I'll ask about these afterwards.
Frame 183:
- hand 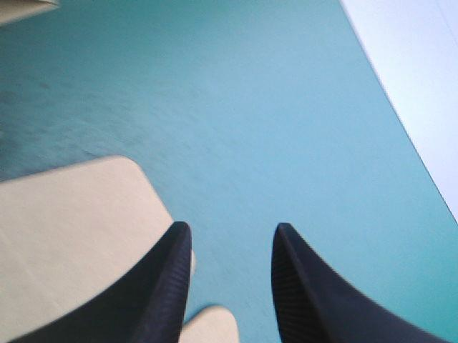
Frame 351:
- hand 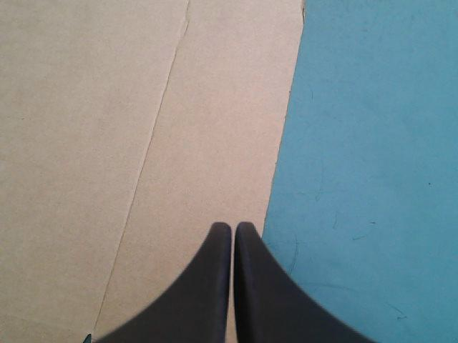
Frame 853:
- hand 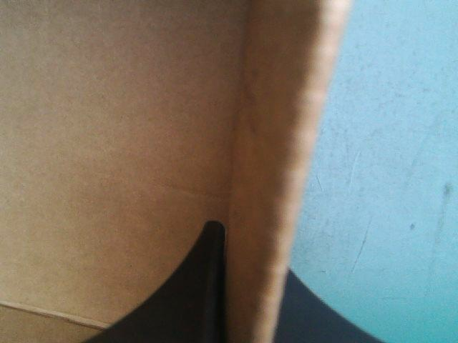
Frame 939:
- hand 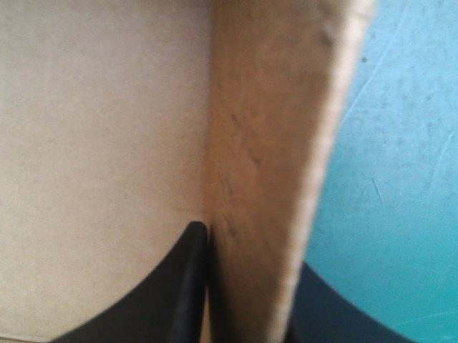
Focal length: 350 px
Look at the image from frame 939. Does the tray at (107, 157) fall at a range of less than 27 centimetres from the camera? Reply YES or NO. YES
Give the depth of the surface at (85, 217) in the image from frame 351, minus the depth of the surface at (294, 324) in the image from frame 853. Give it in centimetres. 19.2 centimetres
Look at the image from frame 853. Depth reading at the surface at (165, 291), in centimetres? approx. 7.7 centimetres
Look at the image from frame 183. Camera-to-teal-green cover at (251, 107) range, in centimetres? approx. 33.8 centimetres
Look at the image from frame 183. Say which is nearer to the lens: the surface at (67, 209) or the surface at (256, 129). the surface at (67, 209)
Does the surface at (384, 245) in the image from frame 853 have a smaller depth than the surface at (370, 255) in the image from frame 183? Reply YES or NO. YES
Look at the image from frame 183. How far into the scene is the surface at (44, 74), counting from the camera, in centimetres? approx. 25.6 centimetres
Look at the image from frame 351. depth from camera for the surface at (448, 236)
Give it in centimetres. approx. 25.4 centimetres
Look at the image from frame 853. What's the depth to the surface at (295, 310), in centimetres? approx. 7.1 centimetres
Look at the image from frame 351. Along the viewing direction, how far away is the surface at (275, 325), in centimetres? approx. 6.4 centimetres
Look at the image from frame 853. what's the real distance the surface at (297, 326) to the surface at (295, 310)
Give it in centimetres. approx. 0.6 centimetres
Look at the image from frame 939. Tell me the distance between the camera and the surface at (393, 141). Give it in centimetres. approx. 14.8 centimetres
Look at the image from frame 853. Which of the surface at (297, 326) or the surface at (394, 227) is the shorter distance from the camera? the surface at (297, 326)
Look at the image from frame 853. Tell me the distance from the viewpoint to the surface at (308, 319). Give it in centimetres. approx. 6.7 centimetres
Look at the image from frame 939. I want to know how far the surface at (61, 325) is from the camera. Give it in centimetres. approx. 17.8 centimetres
